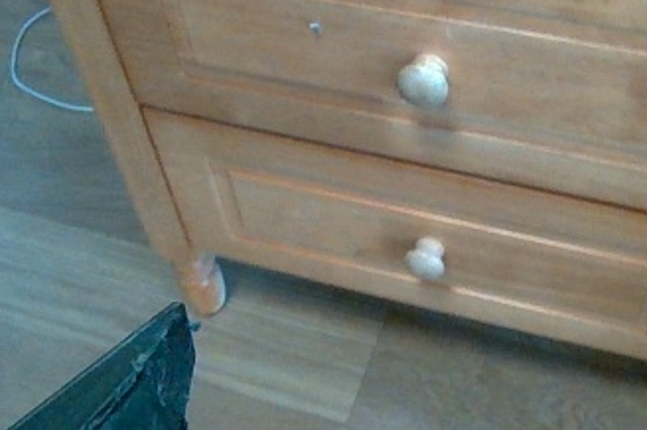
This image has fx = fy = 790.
Q: How far ahead of the fingertips is the drawer at (545, 265), measured along the gripper's pointing direction? Tell me briefly.
A: That'd be 30.4 centimetres.
Q: Relative to my fingertips, how far to the side is the drawer at (545, 265)? Tell me briefly.
A: Should be 5.8 centimetres to the right.
